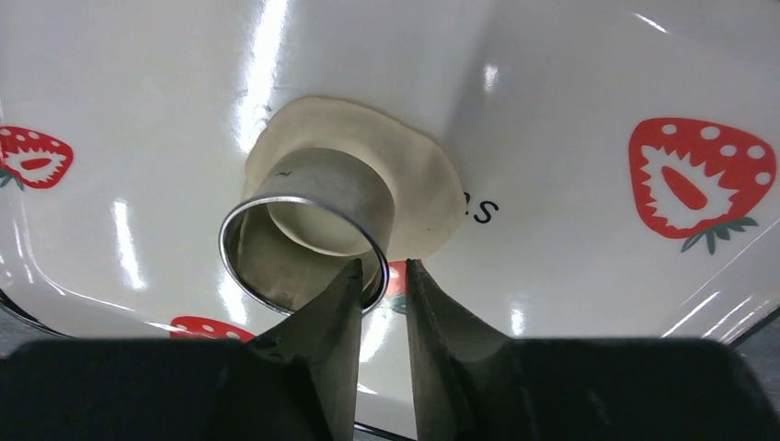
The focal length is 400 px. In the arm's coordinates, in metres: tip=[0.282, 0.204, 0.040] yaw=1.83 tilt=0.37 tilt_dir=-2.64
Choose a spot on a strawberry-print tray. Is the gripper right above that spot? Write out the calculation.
Strawberry-print tray: pixel (594, 103)
Where the gripper would land: (386, 261)
Offset right in the image ~ 0.073 m
Offset up in the image ~ 0.055 m
Image right, in the arm's axes = (cos(yaw), sin(yaw)) = (cos(1.83), sin(1.83)) = (-0.256, 0.967)
Image up, in the arm's axes = (-sin(yaw), cos(yaw)) = (-0.967, -0.256)
Move = offset right * image right + offset up * image up = 0.073 * (-0.256, 0.967) + 0.055 * (-0.967, -0.256) = (-0.072, 0.057) m
Goal = tip + move = (0.282, 0.204) + (-0.072, 0.057) = (0.210, 0.261) m
Distance to move = sqrt((-0.072)**2 + 0.057**2) = 0.092 m
Lined up (within 0.02 m)? 0.092 >= 0.02, so no
